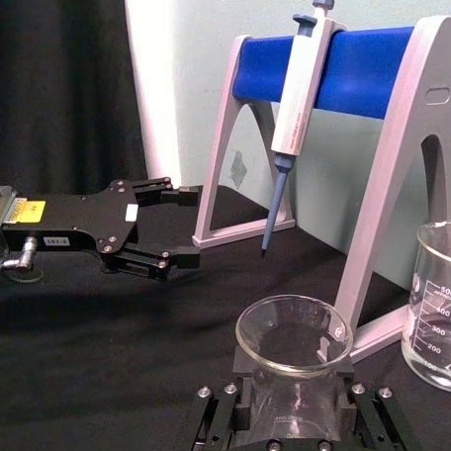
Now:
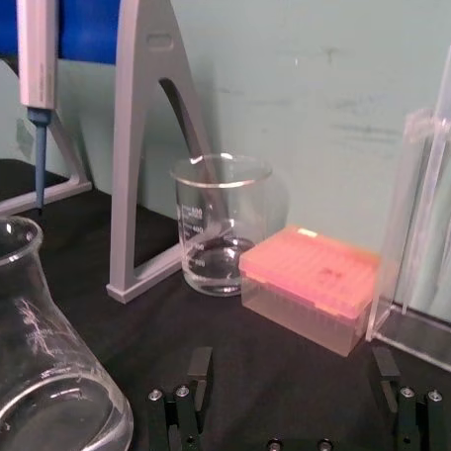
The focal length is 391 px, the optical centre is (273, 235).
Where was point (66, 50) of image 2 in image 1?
[324, 100]
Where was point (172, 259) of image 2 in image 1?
[391, 329]
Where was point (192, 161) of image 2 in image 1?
[435, 225]
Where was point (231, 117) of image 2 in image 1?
out of view
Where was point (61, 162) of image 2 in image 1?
[269, 195]
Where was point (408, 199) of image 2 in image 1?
out of view
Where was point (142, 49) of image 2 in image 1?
[419, 104]
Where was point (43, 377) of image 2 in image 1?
out of view
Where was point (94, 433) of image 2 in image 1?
out of view
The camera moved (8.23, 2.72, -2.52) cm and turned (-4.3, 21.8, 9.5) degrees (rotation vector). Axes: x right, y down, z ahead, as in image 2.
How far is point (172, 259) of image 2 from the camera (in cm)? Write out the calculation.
In image 1: (391, 329)
Lens distortion: small
Without the rotation = (391, 329) rotated by (4.3, -21.8, -9.5) degrees = (249, 287)
Parallax in x = 249 − 172 = 77 px
Pixels from centre = 249 − 273 = -24 px
Depth = (focal length × move right − pixels from centre × move ahead) ÷ parallax = (391 × 8.23 − (-24) × (-2.52)) ÷ 77 = (3217.93 − 60.48) ÷ 77 = 3157.45 ÷ 77 = 41.0 cm
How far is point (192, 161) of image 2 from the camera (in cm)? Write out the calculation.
In image 1: (435, 225)
Lens distortion: small
Without the rotation = (435, 225) rotated by (4.3, -21.8, -9.5) degrees = (273, 184)
Parallax in x = 273 − 192 = 81 px
Pixels from centre = 273 − 273 = 0 px
Depth = (focal length × move right − pixels from centre × move ahead) ÷ parallax = (391 × 8.23 − 0 × (-2.52)) ÷ 81 = (3217.93 − 0) ÷ 81 = 3217.93 ÷ 81 = 39.7 cm
